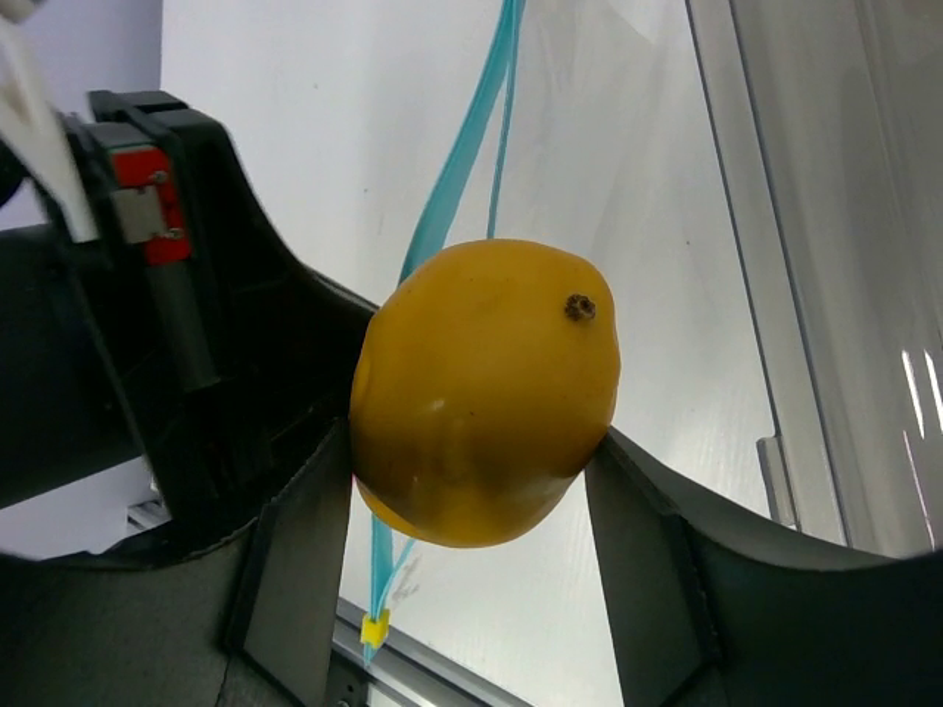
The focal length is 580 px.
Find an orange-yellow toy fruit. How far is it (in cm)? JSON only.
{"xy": [482, 396], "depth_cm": 10.9}
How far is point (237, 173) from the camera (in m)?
0.113
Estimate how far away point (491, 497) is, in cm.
12.1
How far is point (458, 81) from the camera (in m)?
0.390
